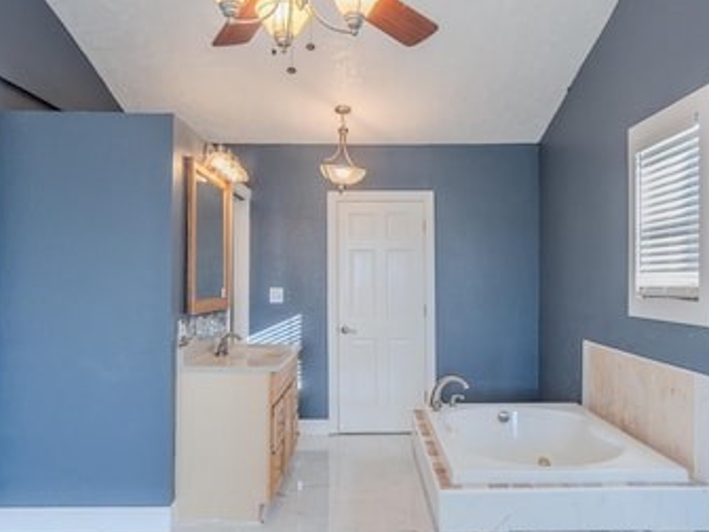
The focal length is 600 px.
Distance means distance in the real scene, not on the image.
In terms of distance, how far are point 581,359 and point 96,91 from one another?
11.3ft

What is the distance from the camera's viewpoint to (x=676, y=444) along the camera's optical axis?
253cm

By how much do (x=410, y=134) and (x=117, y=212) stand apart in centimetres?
236

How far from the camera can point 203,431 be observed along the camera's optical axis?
122 inches

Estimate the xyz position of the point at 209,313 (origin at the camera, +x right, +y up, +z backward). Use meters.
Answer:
(-0.90, -0.30, -3.83)

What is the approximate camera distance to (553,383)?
14.0 feet

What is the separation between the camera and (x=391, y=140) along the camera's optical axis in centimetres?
470

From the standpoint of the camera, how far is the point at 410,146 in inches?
188

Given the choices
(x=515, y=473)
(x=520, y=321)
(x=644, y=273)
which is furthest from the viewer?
(x=520, y=321)

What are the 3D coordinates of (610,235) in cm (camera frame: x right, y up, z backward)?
(141, 17, -325)

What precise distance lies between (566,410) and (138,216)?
99.3 inches

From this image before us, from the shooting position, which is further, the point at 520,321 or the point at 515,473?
the point at 520,321

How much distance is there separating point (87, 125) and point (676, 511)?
313 cm

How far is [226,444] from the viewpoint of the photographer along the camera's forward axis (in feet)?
10.2

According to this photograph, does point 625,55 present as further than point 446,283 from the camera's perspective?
No

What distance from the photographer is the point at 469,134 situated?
4.58m

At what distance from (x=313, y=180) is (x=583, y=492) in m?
3.17

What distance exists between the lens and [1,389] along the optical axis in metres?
3.02

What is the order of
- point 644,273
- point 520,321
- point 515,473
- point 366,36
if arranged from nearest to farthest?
1. point 515,473
2. point 644,273
3. point 366,36
4. point 520,321

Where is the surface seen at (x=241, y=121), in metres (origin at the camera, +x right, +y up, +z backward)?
(-0.81, 1.05, -4.45)

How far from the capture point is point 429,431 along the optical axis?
3073mm

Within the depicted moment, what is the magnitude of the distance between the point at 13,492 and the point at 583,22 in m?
3.81

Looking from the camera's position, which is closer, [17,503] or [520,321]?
[17,503]
